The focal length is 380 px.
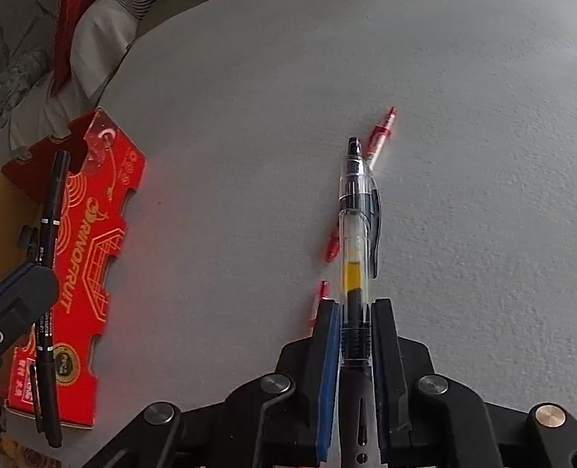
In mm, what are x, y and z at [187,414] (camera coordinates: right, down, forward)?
(-25, 42, 79)

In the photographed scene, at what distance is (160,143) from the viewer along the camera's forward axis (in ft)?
1.311

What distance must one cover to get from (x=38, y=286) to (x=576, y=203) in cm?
29.4

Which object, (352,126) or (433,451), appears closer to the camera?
(433,451)

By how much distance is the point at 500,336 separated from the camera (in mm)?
175

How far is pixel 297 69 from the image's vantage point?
365mm

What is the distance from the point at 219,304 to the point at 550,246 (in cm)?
22.2

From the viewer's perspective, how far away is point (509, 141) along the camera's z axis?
0.747ft

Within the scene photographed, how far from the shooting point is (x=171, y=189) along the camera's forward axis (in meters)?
0.348

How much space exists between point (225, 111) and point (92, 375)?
28.6cm

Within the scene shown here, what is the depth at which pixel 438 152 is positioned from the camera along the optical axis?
248 millimetres

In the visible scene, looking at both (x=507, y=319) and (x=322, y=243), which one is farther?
(x=322, y=243)

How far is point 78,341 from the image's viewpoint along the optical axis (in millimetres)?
260

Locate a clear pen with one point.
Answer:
[355, 237]

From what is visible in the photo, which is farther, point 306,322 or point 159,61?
point 159,61

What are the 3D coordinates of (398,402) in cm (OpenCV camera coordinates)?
(2.3, 3.8, 7.5)

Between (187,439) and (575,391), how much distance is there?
186mm

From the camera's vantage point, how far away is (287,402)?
7.8 cm
